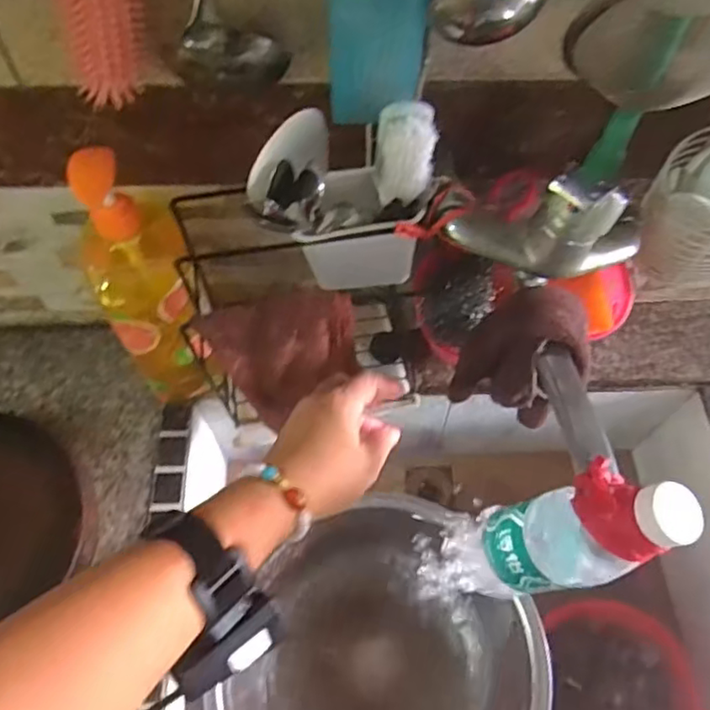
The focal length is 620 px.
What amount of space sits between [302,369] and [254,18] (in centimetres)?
25.2

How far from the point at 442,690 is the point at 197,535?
53.1 centimetres

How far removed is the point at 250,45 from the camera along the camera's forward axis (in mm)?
409

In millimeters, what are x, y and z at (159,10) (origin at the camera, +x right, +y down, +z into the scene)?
(-133, -235, 423)

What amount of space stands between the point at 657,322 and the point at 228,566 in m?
0.615

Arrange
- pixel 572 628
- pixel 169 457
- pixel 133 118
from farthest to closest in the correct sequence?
pixel 572 628
pixel 169 457
pixel 133 118

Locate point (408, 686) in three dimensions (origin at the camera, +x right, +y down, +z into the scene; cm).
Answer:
(6.4, 39.7, 74.3)

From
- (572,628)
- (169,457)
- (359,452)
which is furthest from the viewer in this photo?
(572,628)

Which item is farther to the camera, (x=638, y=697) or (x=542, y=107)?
(x=638, y=697)

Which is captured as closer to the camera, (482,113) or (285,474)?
(285,474)

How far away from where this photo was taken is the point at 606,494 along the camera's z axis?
342 mm

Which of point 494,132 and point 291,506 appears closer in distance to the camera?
point 291,506

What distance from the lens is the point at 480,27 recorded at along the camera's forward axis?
37.0cm

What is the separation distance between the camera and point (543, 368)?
0.449 meters

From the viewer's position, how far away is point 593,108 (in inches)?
19.70

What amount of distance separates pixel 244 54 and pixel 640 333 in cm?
55.7

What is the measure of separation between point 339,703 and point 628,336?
22.00 inches

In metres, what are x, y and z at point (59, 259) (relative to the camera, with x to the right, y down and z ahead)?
(-0.306, -0.099, 0.643)

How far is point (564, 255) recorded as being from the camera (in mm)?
450

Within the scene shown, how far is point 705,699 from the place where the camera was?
716mm

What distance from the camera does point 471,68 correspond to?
18.40 inches

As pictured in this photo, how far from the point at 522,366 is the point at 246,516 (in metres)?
0.233

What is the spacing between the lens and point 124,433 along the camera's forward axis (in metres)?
0.686
